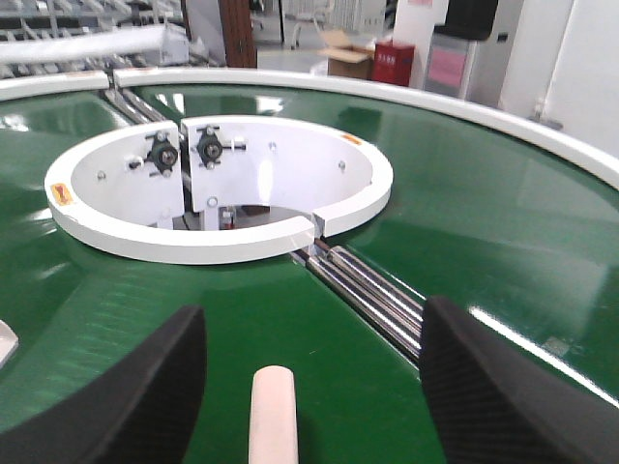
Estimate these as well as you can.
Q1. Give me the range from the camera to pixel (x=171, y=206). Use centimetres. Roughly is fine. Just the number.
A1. 116

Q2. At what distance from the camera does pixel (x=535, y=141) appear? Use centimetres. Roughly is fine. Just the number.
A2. 130

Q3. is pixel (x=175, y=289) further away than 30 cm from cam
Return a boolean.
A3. True

